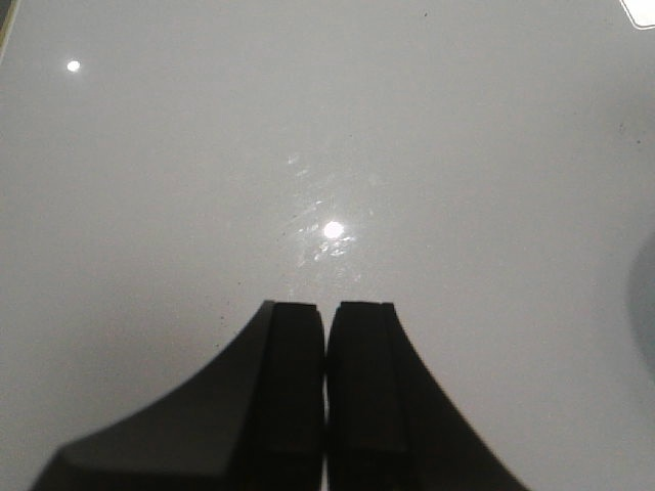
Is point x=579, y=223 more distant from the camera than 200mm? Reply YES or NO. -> YES
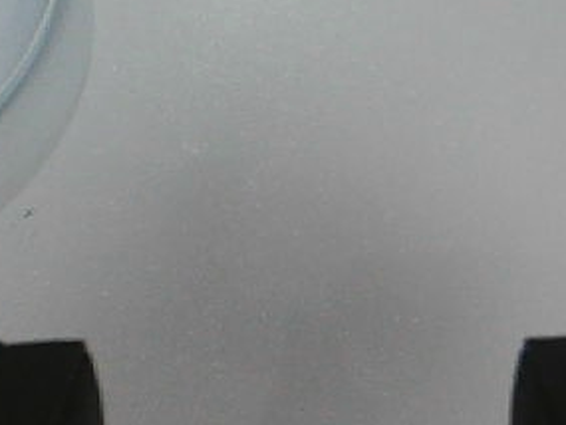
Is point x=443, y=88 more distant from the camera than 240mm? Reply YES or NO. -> YES
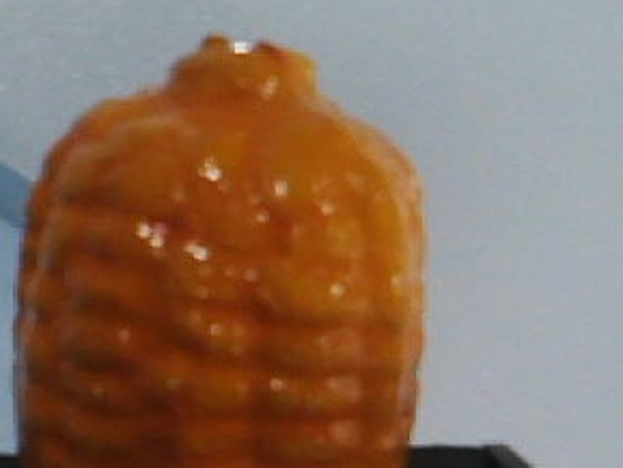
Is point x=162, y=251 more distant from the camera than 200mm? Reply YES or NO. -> NO
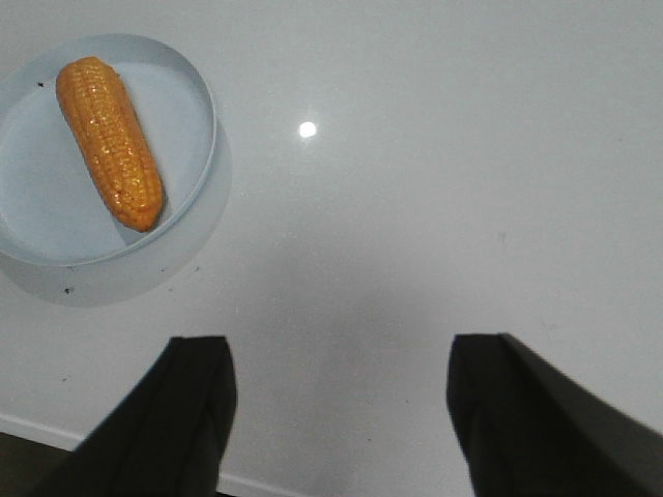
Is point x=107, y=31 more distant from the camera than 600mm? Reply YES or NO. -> NO
